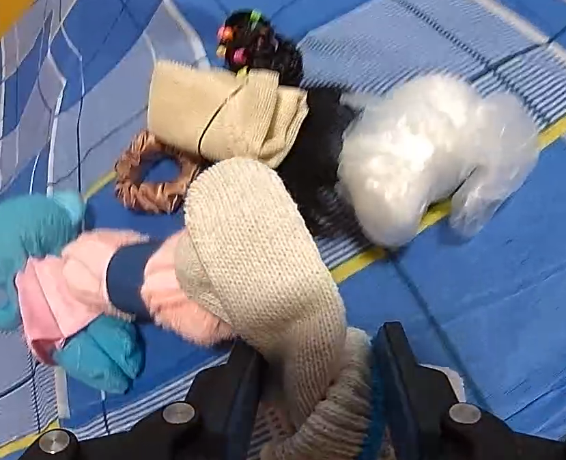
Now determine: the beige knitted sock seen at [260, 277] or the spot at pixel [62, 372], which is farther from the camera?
The spot at pixel [62, 372].
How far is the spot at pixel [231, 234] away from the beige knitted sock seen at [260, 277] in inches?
Approximately 0.5 inches.
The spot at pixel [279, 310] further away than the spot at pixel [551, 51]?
No.
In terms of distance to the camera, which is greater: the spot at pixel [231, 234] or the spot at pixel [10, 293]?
The spot at pixel [10, 293].
